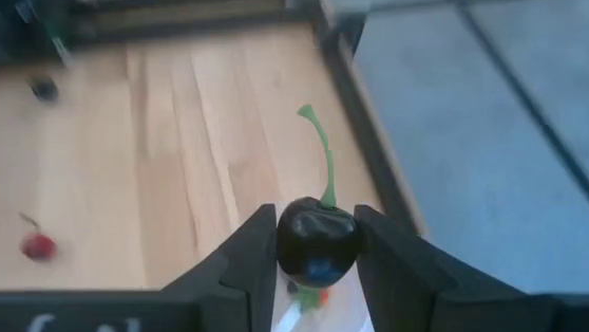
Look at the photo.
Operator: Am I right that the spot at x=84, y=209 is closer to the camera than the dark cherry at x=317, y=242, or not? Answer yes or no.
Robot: No.
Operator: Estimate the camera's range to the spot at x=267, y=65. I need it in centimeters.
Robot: 42.2 cm.
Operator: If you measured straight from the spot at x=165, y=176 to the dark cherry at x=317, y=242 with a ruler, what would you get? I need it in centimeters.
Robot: approx 28.1 cm
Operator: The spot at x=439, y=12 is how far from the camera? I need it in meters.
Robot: Roughly 1.794 m from the viewpoint.
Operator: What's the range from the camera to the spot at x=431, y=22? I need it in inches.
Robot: About 69.1 in from the camera.
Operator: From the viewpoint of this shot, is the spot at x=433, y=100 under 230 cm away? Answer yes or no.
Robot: Yes.
